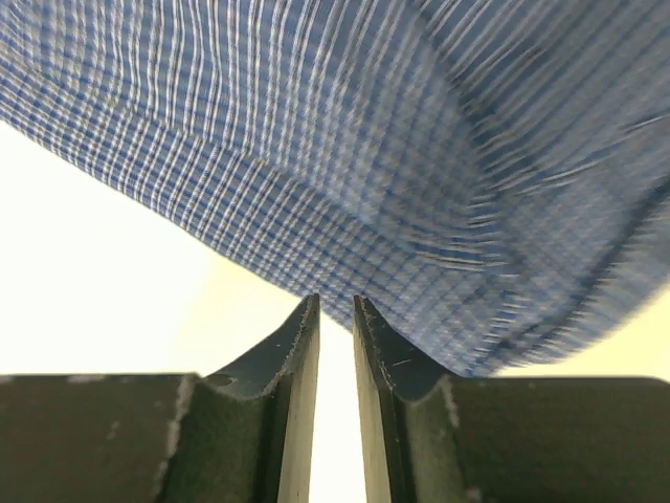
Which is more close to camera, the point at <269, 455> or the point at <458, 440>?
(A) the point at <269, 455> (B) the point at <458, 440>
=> B
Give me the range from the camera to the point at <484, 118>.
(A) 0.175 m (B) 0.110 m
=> A
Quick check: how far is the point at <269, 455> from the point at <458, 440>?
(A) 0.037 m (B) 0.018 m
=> A
